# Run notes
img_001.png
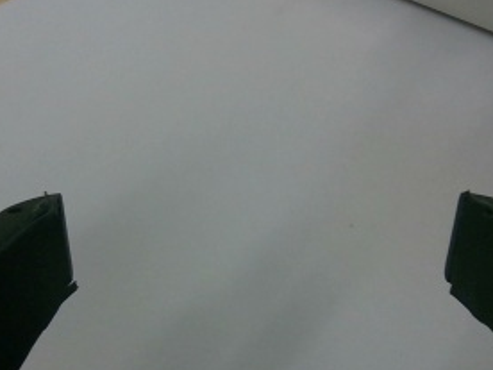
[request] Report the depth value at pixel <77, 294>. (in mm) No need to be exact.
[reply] approx. 188 mm
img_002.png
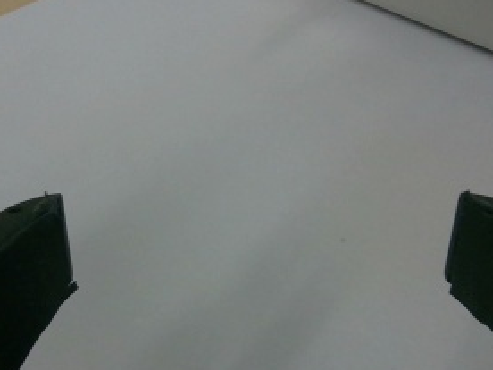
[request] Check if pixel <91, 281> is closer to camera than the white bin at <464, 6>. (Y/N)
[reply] Y
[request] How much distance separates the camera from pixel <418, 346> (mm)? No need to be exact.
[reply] approx. 184 mm
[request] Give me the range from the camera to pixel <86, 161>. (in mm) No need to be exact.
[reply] approx. 242 mm
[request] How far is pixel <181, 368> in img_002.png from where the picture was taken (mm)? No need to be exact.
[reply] approx. 173 mm
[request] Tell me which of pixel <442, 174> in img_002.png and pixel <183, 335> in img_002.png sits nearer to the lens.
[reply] pixel <183, 335> in img_002.png
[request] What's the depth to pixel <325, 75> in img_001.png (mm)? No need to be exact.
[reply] approx. 289 mm
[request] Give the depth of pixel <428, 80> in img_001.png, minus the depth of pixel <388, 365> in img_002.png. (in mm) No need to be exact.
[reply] 109 mm
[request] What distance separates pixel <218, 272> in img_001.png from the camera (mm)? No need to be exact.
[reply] approx. 198 mm
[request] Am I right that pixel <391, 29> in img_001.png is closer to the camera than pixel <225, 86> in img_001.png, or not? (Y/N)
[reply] N
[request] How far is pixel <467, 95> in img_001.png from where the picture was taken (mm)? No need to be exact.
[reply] approx. 278 mm
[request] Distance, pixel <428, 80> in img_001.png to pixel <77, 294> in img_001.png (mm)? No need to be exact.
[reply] approx. 270 mm
